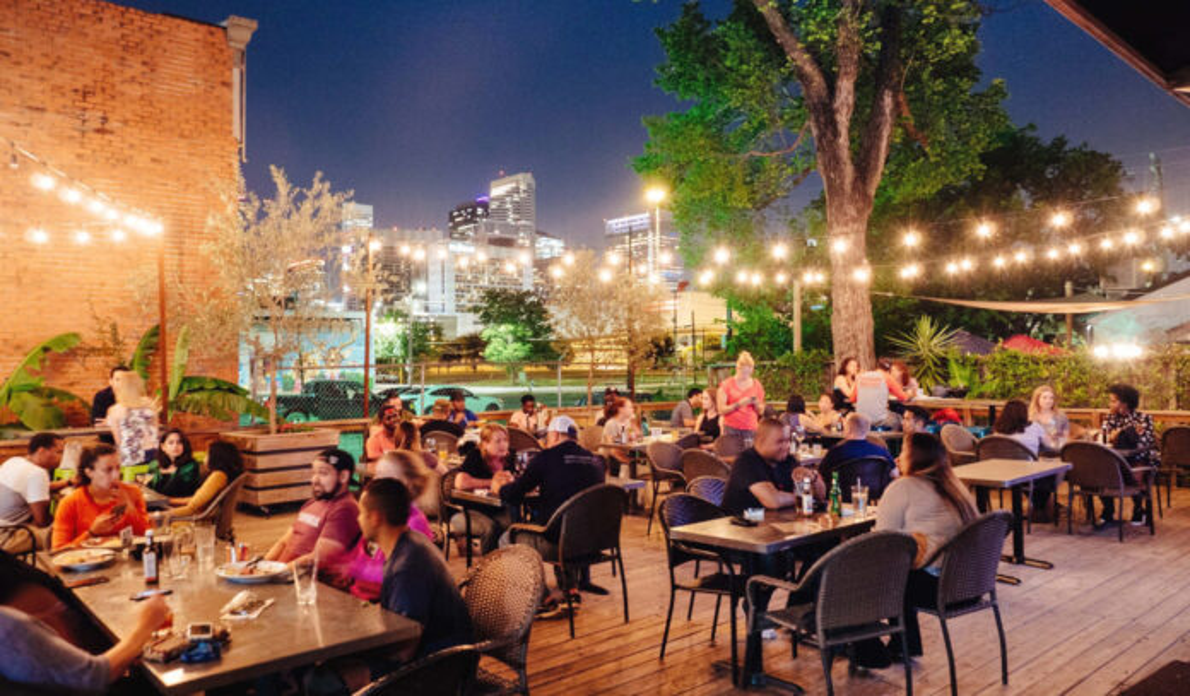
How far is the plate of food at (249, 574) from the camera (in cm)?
367.6
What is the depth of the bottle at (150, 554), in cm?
364.5
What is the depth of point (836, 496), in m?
5.06
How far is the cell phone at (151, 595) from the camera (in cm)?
344.6
